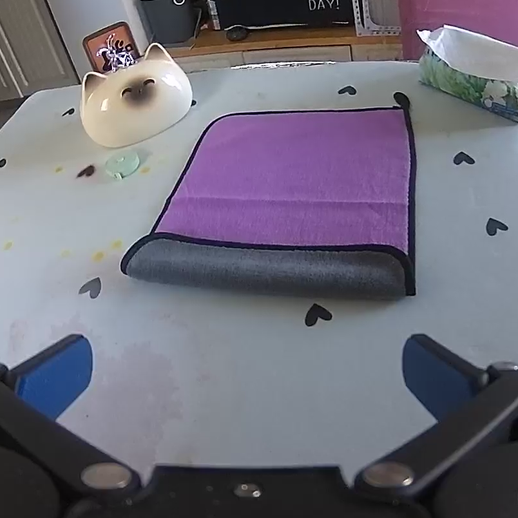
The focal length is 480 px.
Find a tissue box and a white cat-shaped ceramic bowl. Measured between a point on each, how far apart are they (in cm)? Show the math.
Tissue box: at (482, 70), depth ~ 56.1 cm
White cat-shaped ceramic bowl: at (128, 105), depth ~ 66.8 cm
Offset in the image plane ~ 48.6 cm
Depth offset = 66.8 - 56.1 = 10.7 cm
Total distance = sqrt(offset in the image plane**2 + depth offset**2) = sqrt(48.6**2 + 10.7**2) = 49.8 cm
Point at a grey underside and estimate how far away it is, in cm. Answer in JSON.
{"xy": [350, 274], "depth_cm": 44.4}
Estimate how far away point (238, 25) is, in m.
2.07
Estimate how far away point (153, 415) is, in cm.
39.4
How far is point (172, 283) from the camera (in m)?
0.50
